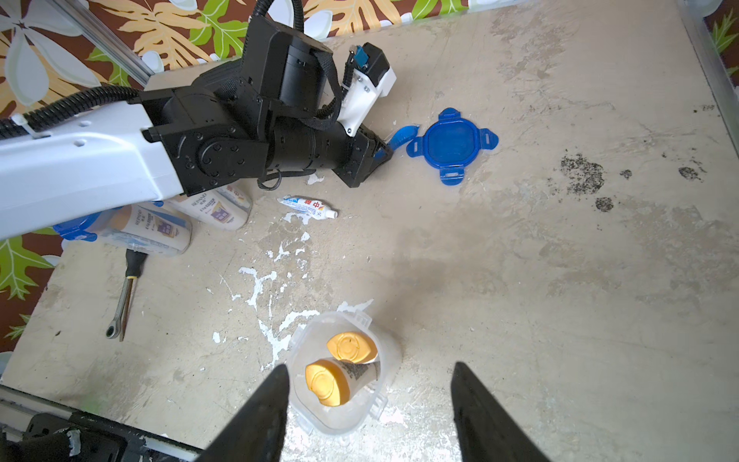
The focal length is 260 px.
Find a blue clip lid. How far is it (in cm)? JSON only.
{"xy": [452, 141], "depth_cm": 39.4}
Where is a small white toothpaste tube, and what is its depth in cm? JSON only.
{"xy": [316, 209], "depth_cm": 41.1}
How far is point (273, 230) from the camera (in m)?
0.432
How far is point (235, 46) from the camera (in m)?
0.651
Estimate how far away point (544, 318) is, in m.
0.295
